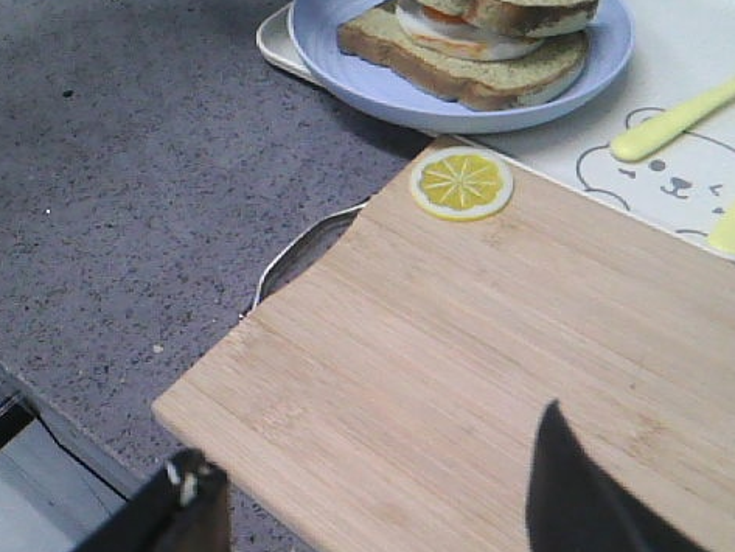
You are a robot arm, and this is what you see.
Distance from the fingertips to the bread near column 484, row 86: 39 cm.
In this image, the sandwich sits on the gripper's right.
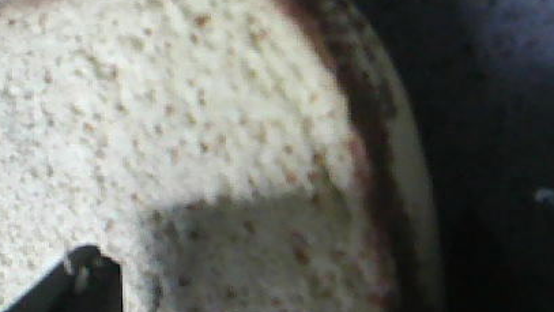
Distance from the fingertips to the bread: 4 cm.
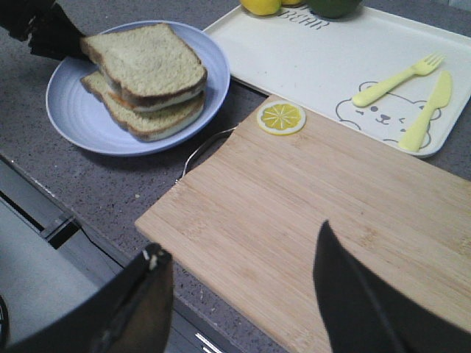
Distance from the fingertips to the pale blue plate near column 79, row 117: 42 cm.
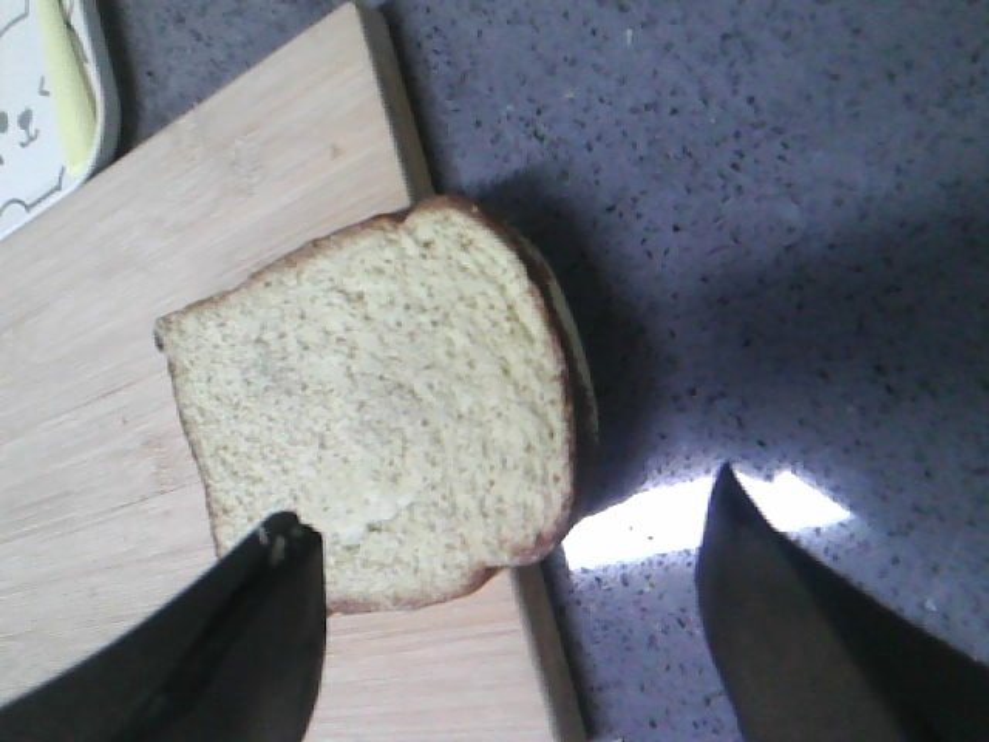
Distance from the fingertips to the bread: 11 cm.
